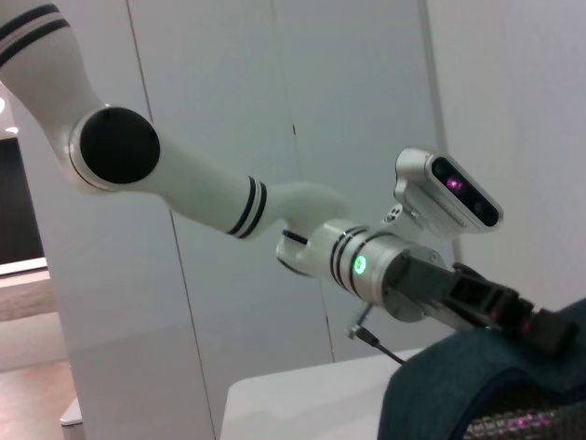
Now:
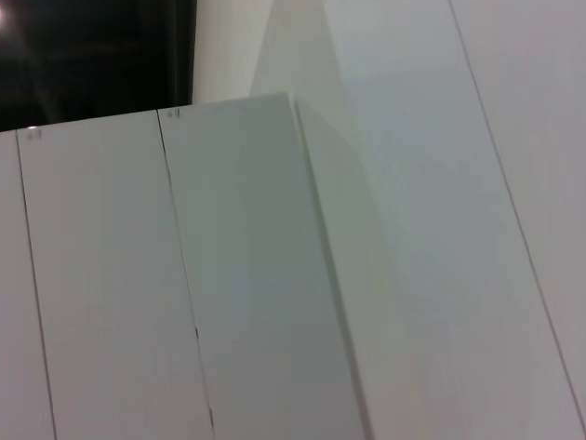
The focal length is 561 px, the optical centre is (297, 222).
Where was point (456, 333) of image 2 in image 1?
[569, 111]
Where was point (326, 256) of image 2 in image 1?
[426, 45]
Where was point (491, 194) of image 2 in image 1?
out of view
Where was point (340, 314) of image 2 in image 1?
[436, 106]
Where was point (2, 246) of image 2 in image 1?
[107, 28]
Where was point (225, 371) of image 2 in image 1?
[320, 157]
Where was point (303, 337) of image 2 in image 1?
[397, 128]
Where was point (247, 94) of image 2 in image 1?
out of view
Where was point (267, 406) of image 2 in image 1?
[358, 191]
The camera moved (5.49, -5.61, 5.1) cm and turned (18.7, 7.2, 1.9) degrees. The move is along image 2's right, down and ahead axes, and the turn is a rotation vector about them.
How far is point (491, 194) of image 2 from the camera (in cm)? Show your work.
Match in image 1: out of view, so can't triangulate
Depth ≈ 72.7 cm
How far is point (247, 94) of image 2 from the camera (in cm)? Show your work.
Match in image 1: out of view, so can't triangulate
Depth ≈ 202.9 cm
